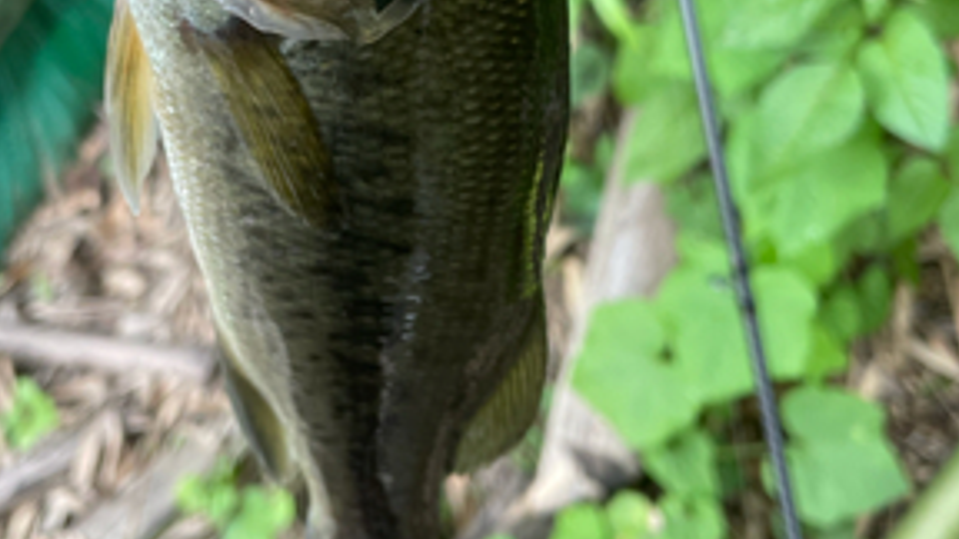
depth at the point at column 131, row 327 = 93 centimetres.
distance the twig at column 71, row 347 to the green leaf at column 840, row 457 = 52 centimetres.
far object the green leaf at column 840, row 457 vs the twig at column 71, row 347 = The twig.
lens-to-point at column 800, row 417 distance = 64 centimetres.
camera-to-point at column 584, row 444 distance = 72 centimetres.
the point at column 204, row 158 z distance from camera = 43 centimetres.
